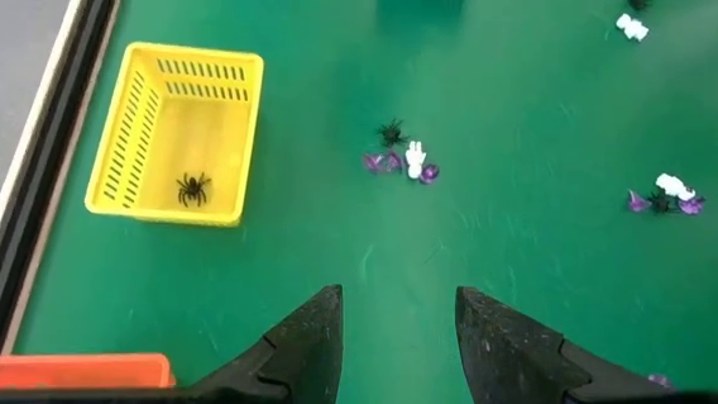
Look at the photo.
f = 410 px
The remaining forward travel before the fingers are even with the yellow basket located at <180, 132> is 11.5 in.
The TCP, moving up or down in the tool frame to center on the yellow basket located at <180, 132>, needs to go 0.5 in up.
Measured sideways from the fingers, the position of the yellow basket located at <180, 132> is 7.2 in left.
